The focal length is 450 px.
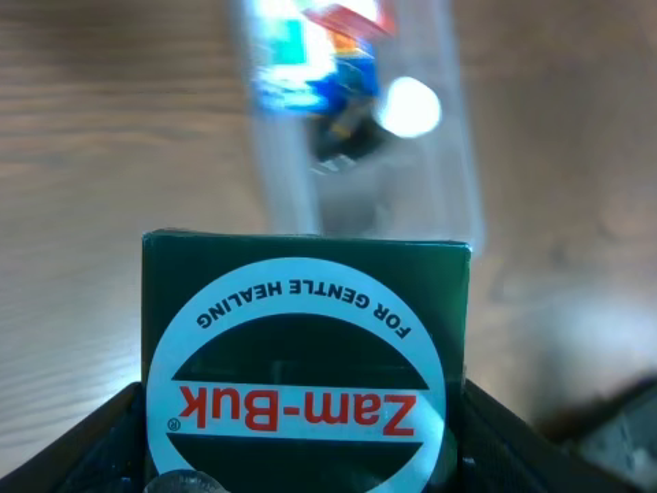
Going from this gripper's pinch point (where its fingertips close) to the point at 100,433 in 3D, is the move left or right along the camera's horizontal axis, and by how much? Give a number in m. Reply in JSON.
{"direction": "left", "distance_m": 0.027}

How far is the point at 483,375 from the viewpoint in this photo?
460 mm

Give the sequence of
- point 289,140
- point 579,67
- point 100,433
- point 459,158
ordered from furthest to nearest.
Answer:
point 579,67 → point 459,158 → point 289,140 → point 100,433

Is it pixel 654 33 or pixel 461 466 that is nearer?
pixel 461 466

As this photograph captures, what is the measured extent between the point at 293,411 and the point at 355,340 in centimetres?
1.7

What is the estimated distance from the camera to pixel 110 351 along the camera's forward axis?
1.014 ft

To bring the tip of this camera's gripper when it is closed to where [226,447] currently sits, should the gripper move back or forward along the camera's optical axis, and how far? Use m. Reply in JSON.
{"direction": "back", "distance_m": 0.017}

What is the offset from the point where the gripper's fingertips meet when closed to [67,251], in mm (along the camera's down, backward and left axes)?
(-31, -202, 174)

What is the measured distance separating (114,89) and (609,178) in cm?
52.6

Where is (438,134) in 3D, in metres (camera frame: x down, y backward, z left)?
(-0.105, -0.430, -0.103)

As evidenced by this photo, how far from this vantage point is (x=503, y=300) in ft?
1.536

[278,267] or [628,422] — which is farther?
[628,422]

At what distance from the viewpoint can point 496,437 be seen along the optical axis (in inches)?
2.87

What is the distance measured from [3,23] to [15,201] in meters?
0.119

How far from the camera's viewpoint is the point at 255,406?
0.079 metres

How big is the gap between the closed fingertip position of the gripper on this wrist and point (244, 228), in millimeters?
267

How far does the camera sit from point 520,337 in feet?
1.575

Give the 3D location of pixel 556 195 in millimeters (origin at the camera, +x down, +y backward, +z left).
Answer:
(-55, -497, -242)

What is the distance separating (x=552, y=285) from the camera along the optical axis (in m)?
0.498

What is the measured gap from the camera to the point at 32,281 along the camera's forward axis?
287mm

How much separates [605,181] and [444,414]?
1.785 ft

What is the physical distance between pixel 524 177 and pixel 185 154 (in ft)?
1.127

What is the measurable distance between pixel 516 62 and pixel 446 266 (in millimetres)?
463

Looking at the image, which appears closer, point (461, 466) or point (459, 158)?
point (461, 466)

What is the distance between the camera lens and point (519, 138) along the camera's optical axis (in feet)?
1.553

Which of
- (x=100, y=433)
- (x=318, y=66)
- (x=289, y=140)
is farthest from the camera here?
(x=289, y=140)

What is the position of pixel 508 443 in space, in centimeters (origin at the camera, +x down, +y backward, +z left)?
(3.0, -7.0, -2.7)
